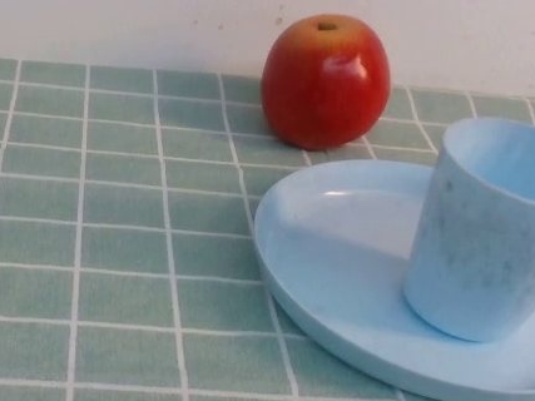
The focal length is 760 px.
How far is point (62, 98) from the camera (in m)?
0.526
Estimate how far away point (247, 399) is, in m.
0.326
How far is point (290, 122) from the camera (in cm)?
49.3
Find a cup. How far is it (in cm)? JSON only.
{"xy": [490, 229], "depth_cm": 31.8}
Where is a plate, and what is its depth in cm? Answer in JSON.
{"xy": [333, 251], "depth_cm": 41.4}
